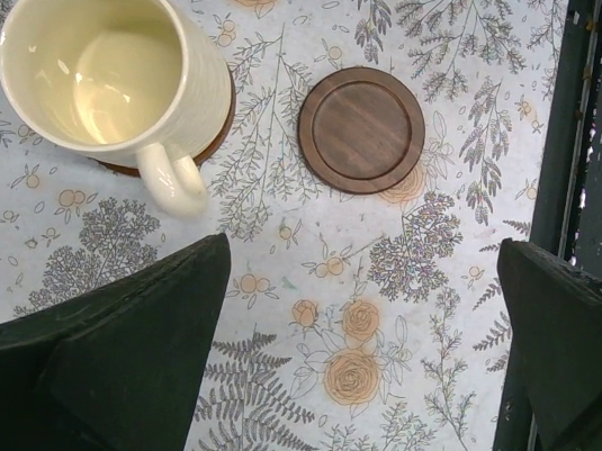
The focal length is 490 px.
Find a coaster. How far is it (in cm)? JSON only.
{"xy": [360, 114], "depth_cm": 34.3}
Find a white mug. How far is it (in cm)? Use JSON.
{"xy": [115, 74], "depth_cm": 30.8}
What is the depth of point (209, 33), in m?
0.335
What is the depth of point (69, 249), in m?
0.320
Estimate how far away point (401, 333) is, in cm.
34.9
